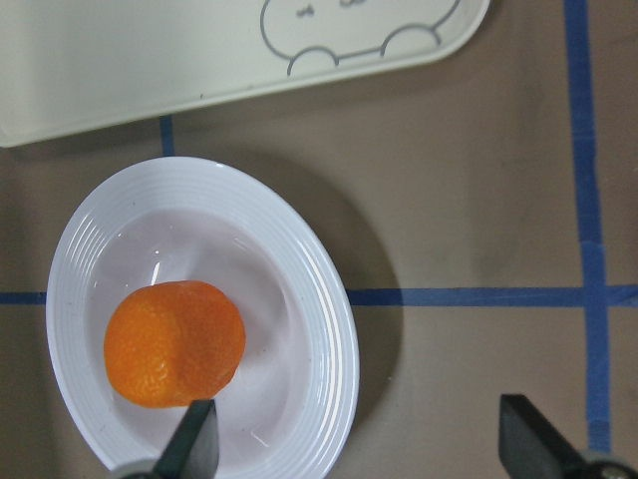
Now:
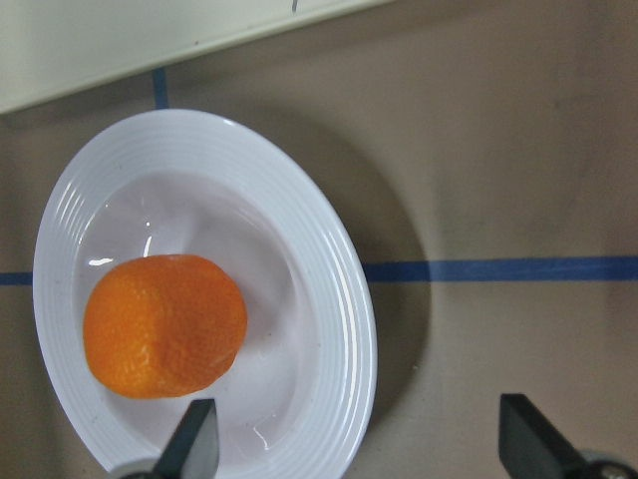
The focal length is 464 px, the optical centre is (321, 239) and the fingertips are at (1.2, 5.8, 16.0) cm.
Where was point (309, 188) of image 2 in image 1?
[302, 228]
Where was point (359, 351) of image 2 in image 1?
[344, 365]
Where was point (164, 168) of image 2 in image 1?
[174, 205]
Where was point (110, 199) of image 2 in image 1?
[122, 230]
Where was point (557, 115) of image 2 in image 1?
[503, 173]
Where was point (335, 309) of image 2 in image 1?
[324, 329]
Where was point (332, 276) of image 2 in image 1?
[321, 301]
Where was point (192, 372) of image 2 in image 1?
[203, 384]
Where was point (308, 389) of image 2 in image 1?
[300, 398]
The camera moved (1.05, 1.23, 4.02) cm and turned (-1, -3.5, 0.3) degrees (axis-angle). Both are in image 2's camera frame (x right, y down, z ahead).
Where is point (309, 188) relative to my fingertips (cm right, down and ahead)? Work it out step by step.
In image 1: (302, 228)
Lens distortion: small
Without the rotation = (302, 228) rotated by (1, 3.5, -0.3) degrees = (330, 220)
Shift in y = 220 - 188 = 32 px
Pixels from centre = 220 - 239 = -19 px
Depth = (focal length · move down - pixels from centre · move ahead) / shift = (464 · 1.23 - (-19) · 4.02) / 32 = (570.72 - (-76.38)) / 32 = 647.1 / 32 = 20.2 cm
Right of the camera = (x - centre x) · depth / focal length = (309 - 321) · 20.2 / 464 = -0.5 cm
Down from the camera = (y - centre y) · depth / focal length = (188 - 239) · 20.2 / 464 = -2.2 cm
Offset = (right, down, depth) - fingertips = (-0.5, -2.2, 20.2) - (1.2, 5.8, 16.0) = (-1.7, -8.0, 4.2) cm
Between the fingers? no
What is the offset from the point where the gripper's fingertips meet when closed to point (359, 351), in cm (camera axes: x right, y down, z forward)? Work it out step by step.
In image 1: (344, 365)
Lens distortion: small
Without the rotation = (344, 365) rotated by (1, 3.5, -0.3) degrees = (373, 357)
Shift in x = 373 - 359 = 14 px
Pixels from centre = 373 - 321 = 52 px
Depth = (focal length · move right - pixels from centre · move ahead) / shift = (464 · 1.05 - 52 · 4.02) / 14 = (487.2 - 209.04) / 14 = 278.16 / 14 = 19.9 cm
Right of the camera = (x - centre x) · depth / focal length = (359 - 321) · 19.9 / 464 = 1.6 cm
Down from the camera = (y - centre y) · depth / focal length = (351 - 239) · 19.9 / 464 = 4.8 cm
Offset = (right, down, depth) - fingertips = (1.6, 4.8, 19.9) - (1.2, 5.8, 16.0) = (0.4, -1.0, 3.9) cm
Between the fingers? no
